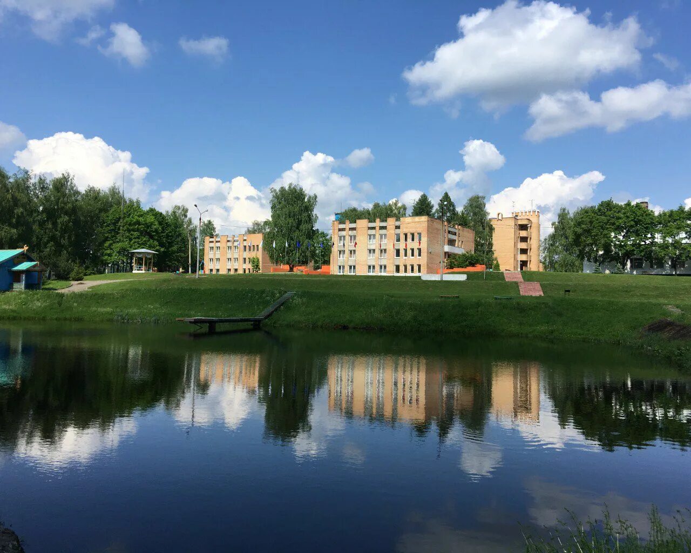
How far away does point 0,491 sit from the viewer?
12031mm

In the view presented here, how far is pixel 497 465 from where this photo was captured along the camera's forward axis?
577 inches

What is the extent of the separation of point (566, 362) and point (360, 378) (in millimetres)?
15323

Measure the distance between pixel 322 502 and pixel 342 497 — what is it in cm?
58

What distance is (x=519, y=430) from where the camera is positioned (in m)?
18.2

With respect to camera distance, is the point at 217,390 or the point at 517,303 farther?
the point at 517,303

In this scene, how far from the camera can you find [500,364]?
32.5m

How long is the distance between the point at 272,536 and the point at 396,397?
13.2 m

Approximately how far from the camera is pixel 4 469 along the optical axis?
1331 centimetres

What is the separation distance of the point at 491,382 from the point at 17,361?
26161mm

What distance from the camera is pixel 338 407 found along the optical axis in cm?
2083

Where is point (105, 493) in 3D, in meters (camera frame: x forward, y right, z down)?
(12.10, -5.69, 5.14)

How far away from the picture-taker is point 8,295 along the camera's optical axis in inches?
2404

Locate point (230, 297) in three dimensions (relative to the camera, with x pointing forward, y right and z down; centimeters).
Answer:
(6378, -1433, 260)

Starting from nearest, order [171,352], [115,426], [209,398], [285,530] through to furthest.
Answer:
[285,530] → [115,426] → [209,398] → [171,352]

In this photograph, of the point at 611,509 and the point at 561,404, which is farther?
the point at 561,404

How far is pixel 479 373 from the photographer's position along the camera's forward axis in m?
29.0

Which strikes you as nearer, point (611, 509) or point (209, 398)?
point (611, 509)

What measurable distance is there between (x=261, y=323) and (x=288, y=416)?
1466 inches

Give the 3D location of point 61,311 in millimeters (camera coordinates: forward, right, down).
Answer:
(58062, -32325, 3960)

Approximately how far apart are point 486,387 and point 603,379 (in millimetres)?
7476

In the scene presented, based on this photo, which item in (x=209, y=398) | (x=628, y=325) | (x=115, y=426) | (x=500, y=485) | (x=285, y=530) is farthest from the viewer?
(x=628, y=325)

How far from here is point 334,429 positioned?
58.6ft
